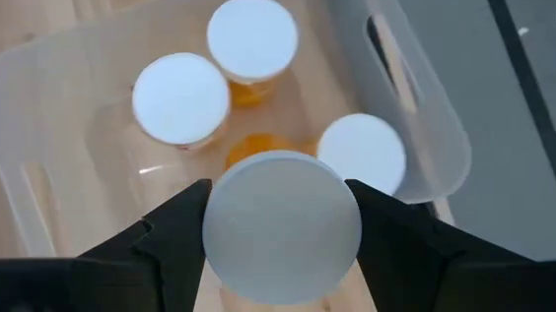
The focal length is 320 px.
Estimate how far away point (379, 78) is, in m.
0.214
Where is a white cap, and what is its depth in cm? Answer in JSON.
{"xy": [280, 213], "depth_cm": 8.5}
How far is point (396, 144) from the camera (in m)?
0.154
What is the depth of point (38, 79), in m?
0.217
